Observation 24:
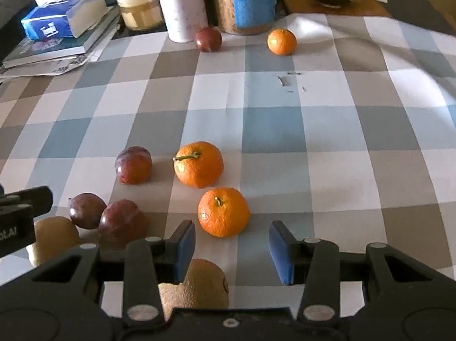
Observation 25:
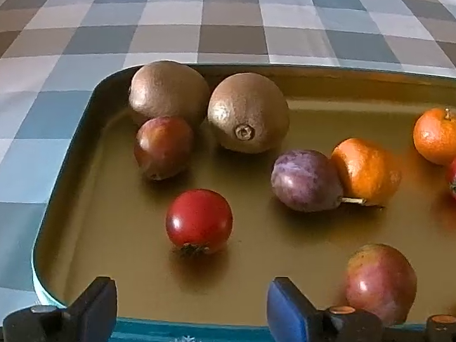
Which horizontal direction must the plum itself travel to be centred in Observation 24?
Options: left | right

right

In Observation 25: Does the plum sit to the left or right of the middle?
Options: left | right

right

